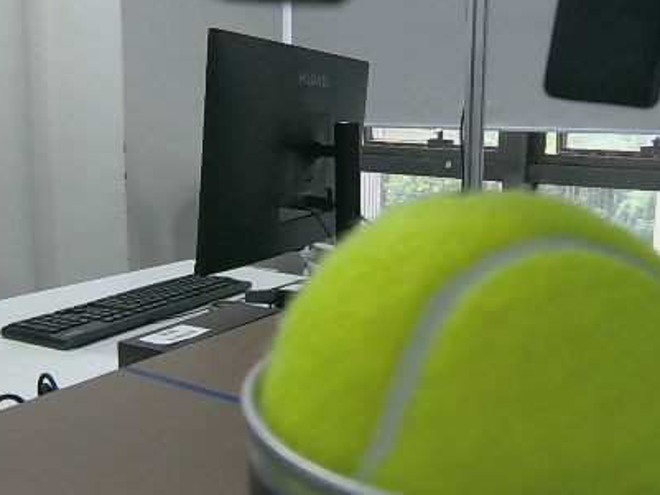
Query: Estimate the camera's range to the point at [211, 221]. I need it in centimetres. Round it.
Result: 101
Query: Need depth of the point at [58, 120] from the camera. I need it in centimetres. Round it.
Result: 244
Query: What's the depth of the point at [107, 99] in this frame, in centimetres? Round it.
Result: 233
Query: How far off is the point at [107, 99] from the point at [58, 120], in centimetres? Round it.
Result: 21
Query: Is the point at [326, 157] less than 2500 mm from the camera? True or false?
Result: True
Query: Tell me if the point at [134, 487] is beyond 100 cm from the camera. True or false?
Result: False
